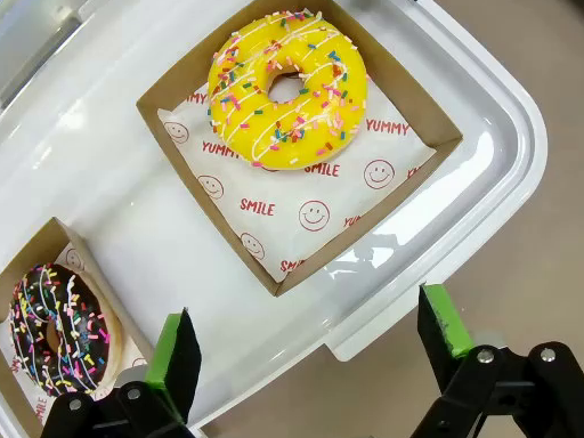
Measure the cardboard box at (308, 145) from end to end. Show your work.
True size ~ 14.9 cm
Edge pixels: (213, 31), (375, 225)
Apparent size = sqrt((375 - 213)**2 + (225 - 31)**2) = 253 px
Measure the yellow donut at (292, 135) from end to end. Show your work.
True size ~ 8.7 cm
Edge pixels: (209, 94), (366, 86)
Apparent size = sqrt((366 - 209)**2 + (94 - 86)**2) = 157 px
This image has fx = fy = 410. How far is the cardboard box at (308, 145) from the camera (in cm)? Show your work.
Depth = focal length * true size / apparent size = 410 * 14.9 / 253 = 24.1 cm
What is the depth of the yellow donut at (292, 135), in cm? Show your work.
Depth = focal length * true size / apparent size = 410 * 8.7 / 157 = 22.7 cm
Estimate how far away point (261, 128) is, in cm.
21.8
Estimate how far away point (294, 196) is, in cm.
24.5
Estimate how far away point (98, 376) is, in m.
0.22
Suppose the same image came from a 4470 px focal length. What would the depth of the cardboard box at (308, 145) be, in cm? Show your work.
Depth = focal length * true size / apparent size = 4470 * 14.9 / 253 = 263.3 cm
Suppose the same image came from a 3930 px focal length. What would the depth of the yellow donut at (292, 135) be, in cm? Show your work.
Depth = focal length * true size / apparent size = 3930 * 8.7 / 157 = 217.8 cm
